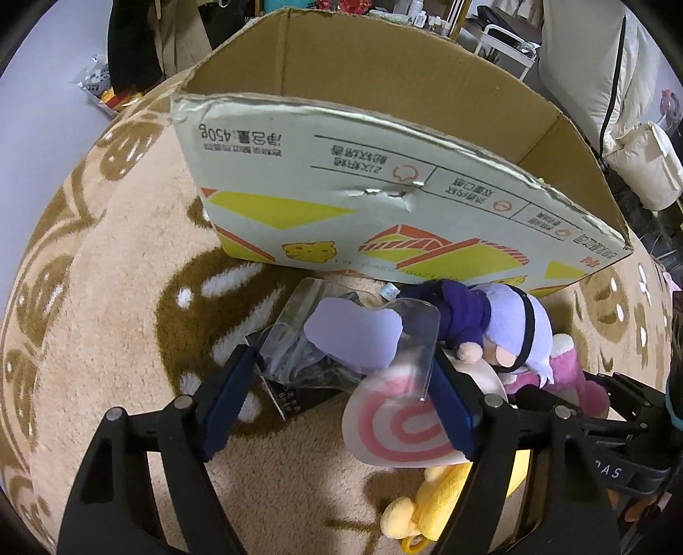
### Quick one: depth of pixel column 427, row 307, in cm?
Somewhere near 11.9 cm.

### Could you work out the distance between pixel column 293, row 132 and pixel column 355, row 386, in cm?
Around 9.4 cm, point to point.

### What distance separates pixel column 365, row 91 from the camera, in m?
Roughly 0.169 m.

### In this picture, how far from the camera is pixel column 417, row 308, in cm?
Roughly 12.0 cm from the viewpoint.

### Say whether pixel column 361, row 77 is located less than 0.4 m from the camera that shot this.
yes

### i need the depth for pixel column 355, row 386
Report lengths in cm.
About 10.1 cm from the camera.

